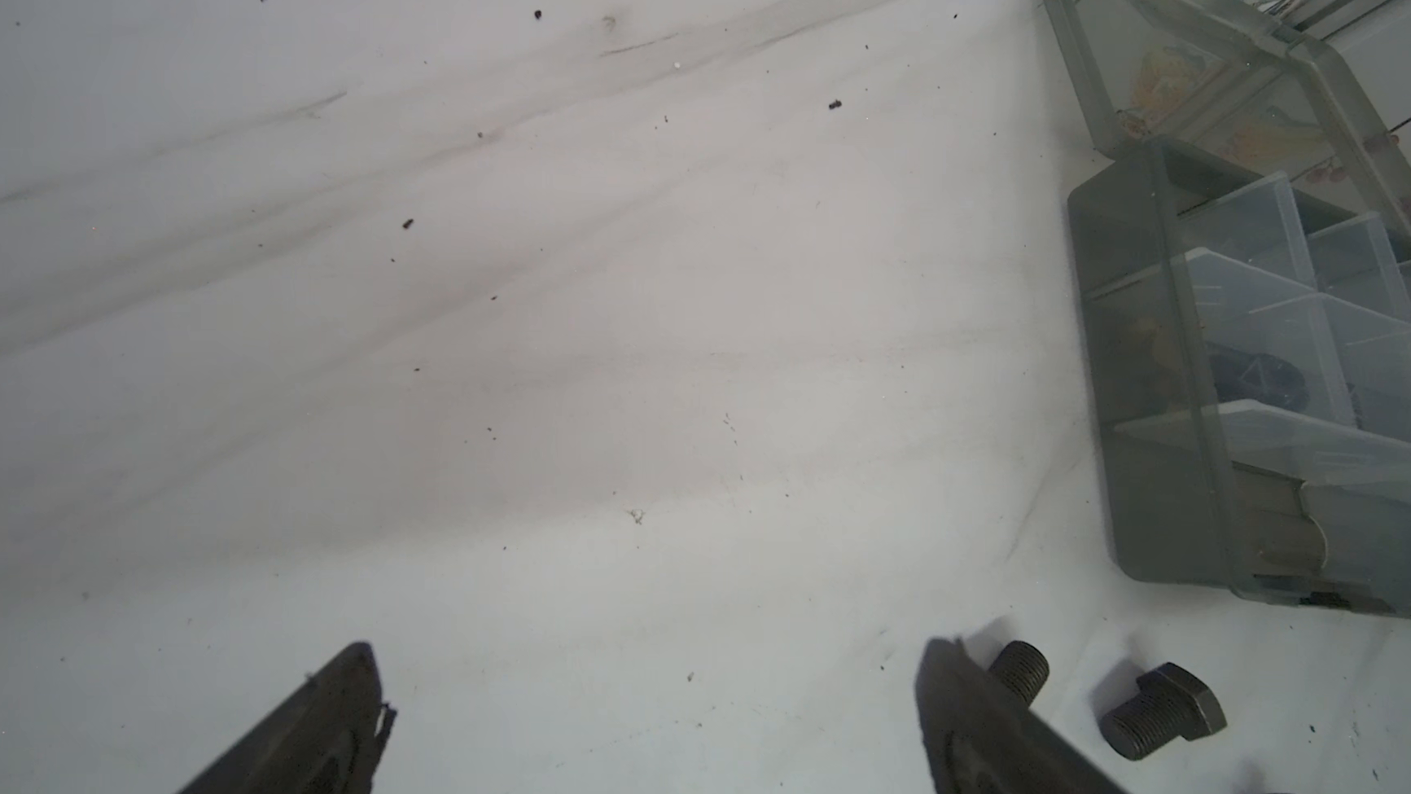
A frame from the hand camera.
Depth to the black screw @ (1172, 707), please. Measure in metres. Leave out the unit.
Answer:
0.213
